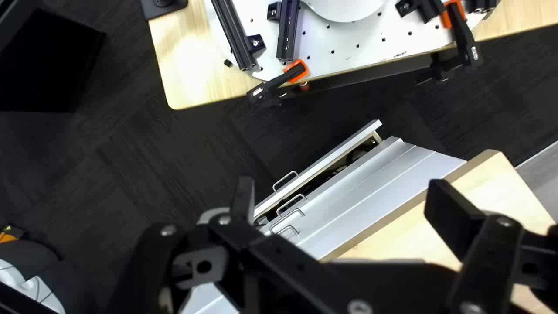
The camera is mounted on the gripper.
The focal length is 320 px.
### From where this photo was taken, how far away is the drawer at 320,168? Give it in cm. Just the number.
108

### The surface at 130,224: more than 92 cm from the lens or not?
Yes.

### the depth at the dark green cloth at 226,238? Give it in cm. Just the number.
Not in the image.

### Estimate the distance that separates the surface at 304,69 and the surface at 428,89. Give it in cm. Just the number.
94

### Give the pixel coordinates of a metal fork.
Metal fork not visible.

